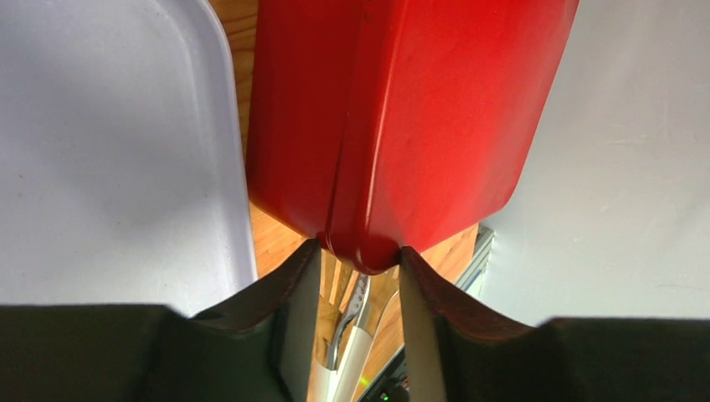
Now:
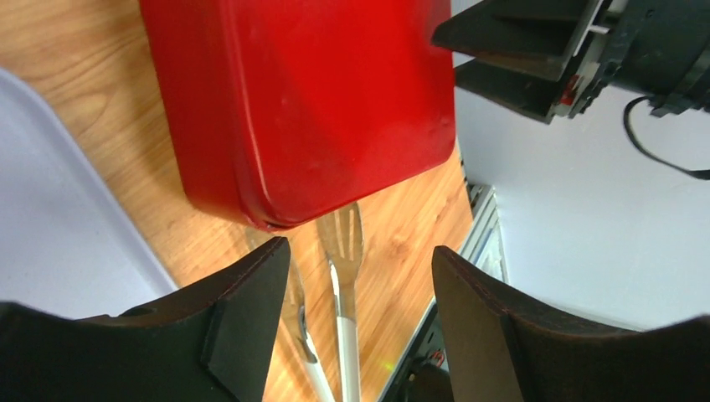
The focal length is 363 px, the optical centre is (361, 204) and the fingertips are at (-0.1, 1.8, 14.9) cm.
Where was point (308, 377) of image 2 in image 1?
[318, 381]
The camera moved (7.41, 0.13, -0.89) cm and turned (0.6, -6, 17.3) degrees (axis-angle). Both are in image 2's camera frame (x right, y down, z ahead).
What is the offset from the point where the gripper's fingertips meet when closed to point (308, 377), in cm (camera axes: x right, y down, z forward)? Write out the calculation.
Match in image 1: (318, 381)
Lens distortion: small
Corrected for the turn = (318, 381) rotated by (-0.6, 6, -17.3) degrees = (411, 385)
Parallax in x = 411 − 308 = 103 px
Pixels from centre = 411 − 361 = 50 px
Depth = (focal length × move right − pixels from centre × move ahead) ÷ parallax = (363 × 7.41 − 50 × (-0.89)) ÷ 103 = (2689.83 − (-44.5)) ÷ 103 = 2734.33 ÷ 103 = 26.5 cm
Right of the camera = (x − centre x) × depth ÷ focal length = (308 − 361) × 26.5 ÷ 363 = -3.9 cm
Down from the camera = (y − centre y) × depth ÷ focal length = (377 − 204) × 26.5 ÷ 363 = 12.6 cm
From the fingertips = (right, down, depth) − fingertips = (-3.9, 12.6, 26.5) − (-0.1, 1.8, 14.9) = (-3.8, 10.8, 11.6) cm
If I closed now, would that point be between the fingertips? no
